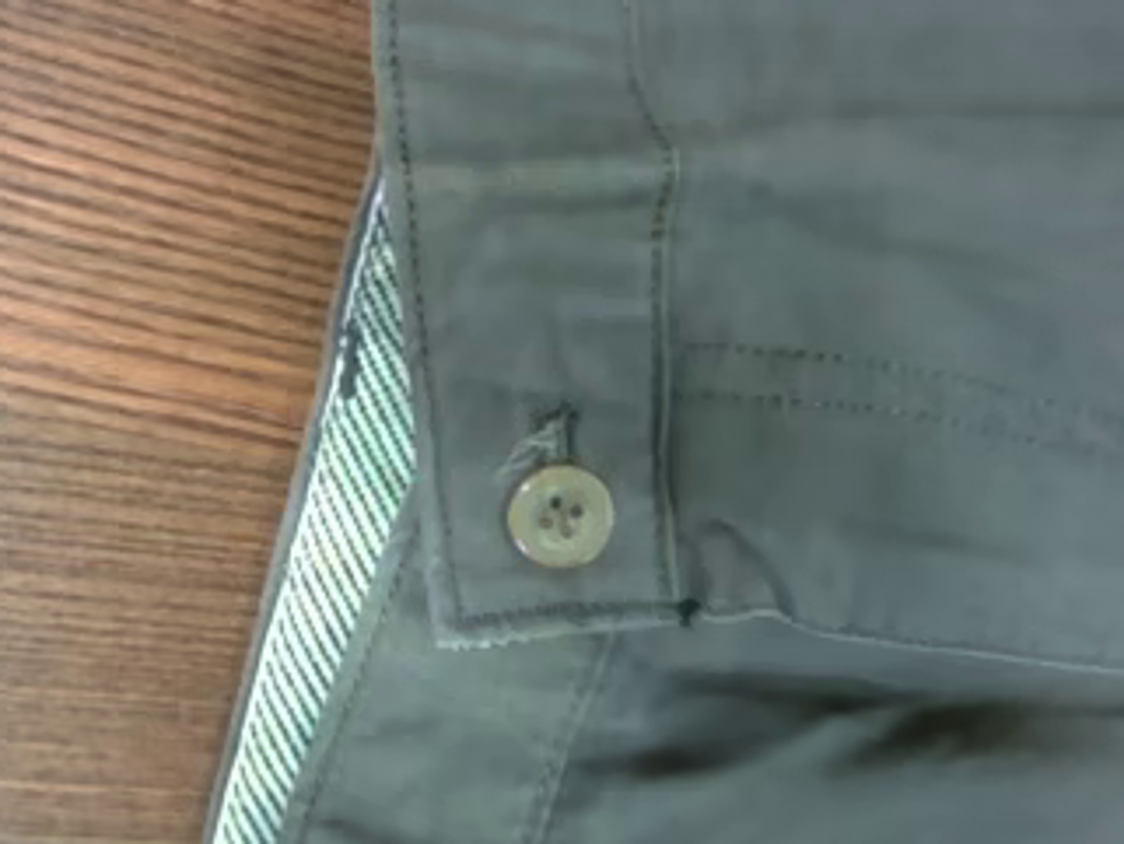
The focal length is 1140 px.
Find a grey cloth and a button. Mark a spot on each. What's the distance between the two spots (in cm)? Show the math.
Grey cloth: at (982, 229), depth ≈ 17.9 cm
Button: at (562, 506), depth ≈ 16.7 cm
Gap in the image plane ≈ 8.1 cm
Depth gap = 17.9 − 16.7 = 1.2 cm
Straight-line distance = √(gap in the image plane² + depth gap²) = √(8.1² + 1.2²) = 8.2 cm
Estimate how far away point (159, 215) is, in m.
0.155
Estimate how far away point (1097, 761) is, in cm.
20.6
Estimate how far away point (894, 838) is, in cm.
20.0
